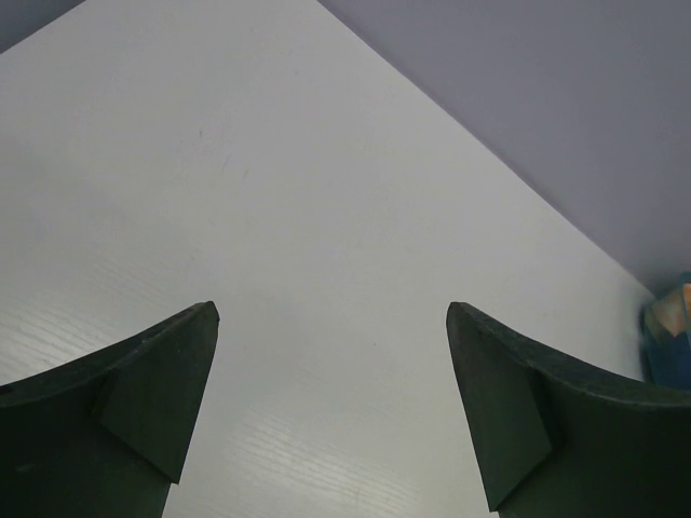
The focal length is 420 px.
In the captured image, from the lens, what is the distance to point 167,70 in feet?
1.317

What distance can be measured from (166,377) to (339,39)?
0.545 m

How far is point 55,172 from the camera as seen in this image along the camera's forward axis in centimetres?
32.1

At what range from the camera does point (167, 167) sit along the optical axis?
0.368 metres

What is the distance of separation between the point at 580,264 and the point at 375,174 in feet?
1.257

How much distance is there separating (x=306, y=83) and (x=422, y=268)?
9.95 inches

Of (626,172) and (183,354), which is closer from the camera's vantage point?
(183,354)

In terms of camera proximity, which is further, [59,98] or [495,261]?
[495,261]

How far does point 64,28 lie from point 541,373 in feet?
1.510

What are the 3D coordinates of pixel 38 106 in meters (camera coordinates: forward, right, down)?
(0.331, -0.246, -0.126)

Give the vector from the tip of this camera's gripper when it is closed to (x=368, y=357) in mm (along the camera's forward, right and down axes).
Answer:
(254, 25, 72)

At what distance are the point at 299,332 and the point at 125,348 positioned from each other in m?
0.280

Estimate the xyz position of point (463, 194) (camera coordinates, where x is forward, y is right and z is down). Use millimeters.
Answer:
(565, 154, -94)

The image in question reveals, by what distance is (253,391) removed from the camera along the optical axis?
0.338 metres

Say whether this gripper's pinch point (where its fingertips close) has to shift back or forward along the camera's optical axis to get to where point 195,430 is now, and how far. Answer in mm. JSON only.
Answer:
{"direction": "forward", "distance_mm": 158}

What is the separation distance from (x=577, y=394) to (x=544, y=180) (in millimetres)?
665

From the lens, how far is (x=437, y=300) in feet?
1.554

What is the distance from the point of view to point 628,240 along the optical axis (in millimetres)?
686

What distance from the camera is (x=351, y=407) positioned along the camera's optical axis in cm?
37.7

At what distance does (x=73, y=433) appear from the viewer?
0.240 feet

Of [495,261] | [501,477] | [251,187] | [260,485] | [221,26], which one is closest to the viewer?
[501,477]

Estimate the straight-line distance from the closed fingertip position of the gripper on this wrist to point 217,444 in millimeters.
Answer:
219

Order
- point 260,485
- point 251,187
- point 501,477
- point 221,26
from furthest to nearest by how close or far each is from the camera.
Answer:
point 221,26 > point 251,187 > point 260,485 > point 501,477

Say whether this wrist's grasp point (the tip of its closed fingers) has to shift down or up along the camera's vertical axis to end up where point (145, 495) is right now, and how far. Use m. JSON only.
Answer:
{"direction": "down", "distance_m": 0.038}

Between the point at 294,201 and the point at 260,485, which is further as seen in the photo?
the point at 294,201

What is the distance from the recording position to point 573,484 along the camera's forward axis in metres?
0.071

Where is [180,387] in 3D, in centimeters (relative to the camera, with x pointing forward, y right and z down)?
(11.8, -4.7, 3.5)
